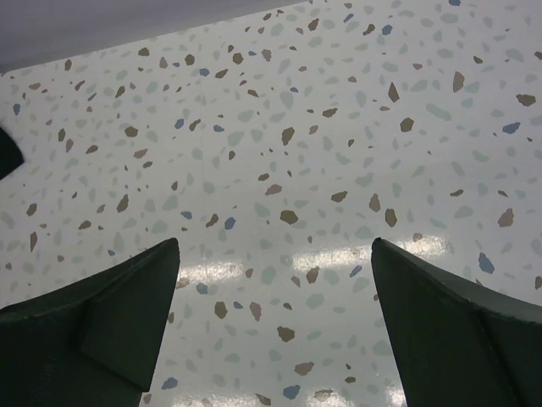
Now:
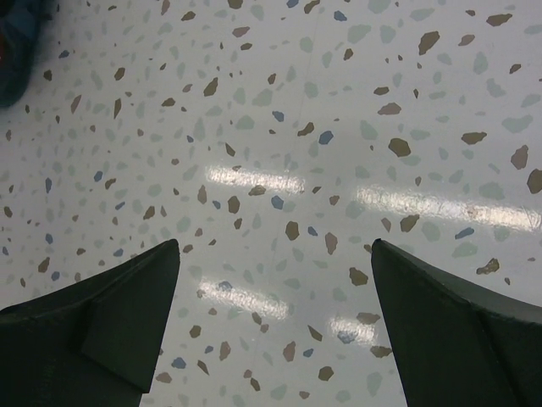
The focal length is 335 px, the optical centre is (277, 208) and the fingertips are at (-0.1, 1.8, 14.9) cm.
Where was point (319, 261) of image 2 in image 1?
[250, 330]
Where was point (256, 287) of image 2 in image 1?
[200, 373]
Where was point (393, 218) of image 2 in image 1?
[299, 274]
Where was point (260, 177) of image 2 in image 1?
[182, 270]
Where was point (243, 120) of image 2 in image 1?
[157, 225]
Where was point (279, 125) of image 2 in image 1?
[189, 222]
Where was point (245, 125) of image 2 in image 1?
[159, 229]
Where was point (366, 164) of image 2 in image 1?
[267, 236]
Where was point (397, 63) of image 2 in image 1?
[270, 154]
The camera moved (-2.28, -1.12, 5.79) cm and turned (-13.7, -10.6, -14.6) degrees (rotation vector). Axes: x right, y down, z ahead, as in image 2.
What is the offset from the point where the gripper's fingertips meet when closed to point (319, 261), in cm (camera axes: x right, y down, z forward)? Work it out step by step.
Same point in image 1: (250, 330)
Lens distortion: small
With the camera's turn undone = (250, 330) rotated by (13.7, 10.6, 14.6) degrees = (293, 243)
Shift in x = 293 - 319 = -26 px
Pixels from centre = 293 - 277 = 16 px
Depth = (focal length * move right - pixels from centre * move ahead) / shift = (335 * (-2.28) - 16 * 5.79) / (-26) = (-763.8 - 92.64) / (-26) = -856.44 / (-26) = 32.9 cm
Right of the camera = (x - centre x) * depth / focal length = (319 - 277) * 32.9 / 335 = 4.1 cm
Down from the camera = (y - centre y) * depth / focal length = (261 - 208) * 32.9 / 335 = 5.2 cm
From the fingertips = (right, down, depth) - fingertips = (4.1, 5.2, 32.9) - (-0.1, 1.8, 14.9) = (4.2, 3.4, 18.0) cm
If I closed now, would that point be between the fingertips? no
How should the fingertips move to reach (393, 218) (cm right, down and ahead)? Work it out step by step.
Same point in image 1: (299, 274)
Lens distortion: small
With the camera's turn undone = (299, 274) rotated by (13.7, 10.6, 14.6) degrees = (354, 206)
Shift in x = 354 - 393 = -39 px
Pixels from centre = 354 - 277 = 77 px
Depth = (focal length * move right - pixels from centre * move ahead) / shift = (335 * (-2.28) - 77 * 5.79) / (-39) = (-763.8 - 445.83) / (-39) = -1209.63 / (-39) = 31.0 cm
Right of the camera = (x - centre x) * depth / focal length = (393 - 277) * 31.0 / 335 = 10.7 cm
Down from the camera = (y - centre y) * depth / focal length = (218 - 208) * 31.0 / 335 = 0.9 cm
From the fingertips = (right, down, depth) - fingertips = (10.7, 0.9, 31.0) - (-0.1, 1.8, 14.9) = (10.8, -0.9, 16.1) cm
If I closed now, would that point be between the fingertips? no
